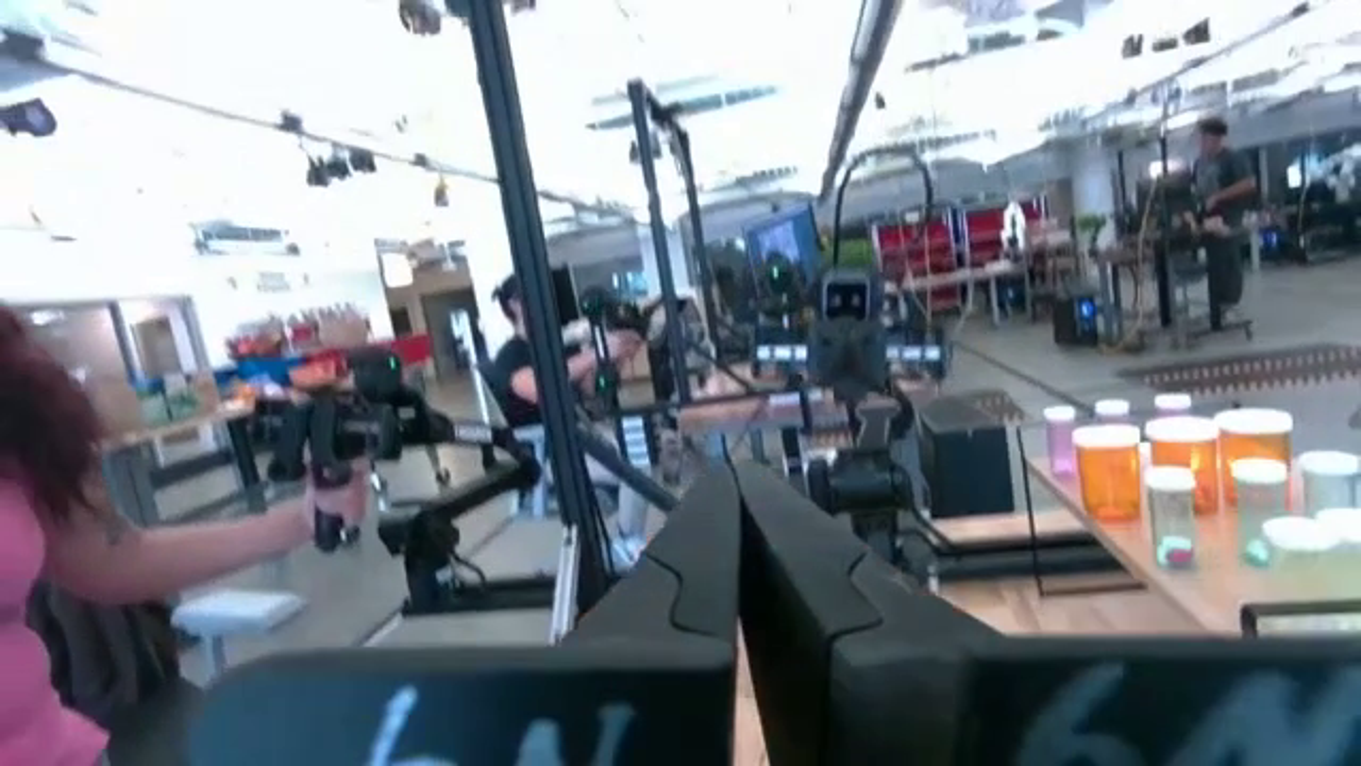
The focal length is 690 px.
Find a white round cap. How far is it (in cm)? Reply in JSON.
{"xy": [1255, 469], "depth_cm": 43.0}
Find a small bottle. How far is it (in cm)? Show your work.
Position in the image: (1060, 415)
Edges: (1059, 407), (1059, 475)
Apparent size = 475 - 407 = 68 px
Physical size ≈ 6.8 cm
Depth = focal length · physical size / apparent size = 690 · 6.8 / 68 = 69.0 cm
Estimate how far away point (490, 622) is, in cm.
94.5
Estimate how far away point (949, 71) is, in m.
4.788
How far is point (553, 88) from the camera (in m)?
4.361
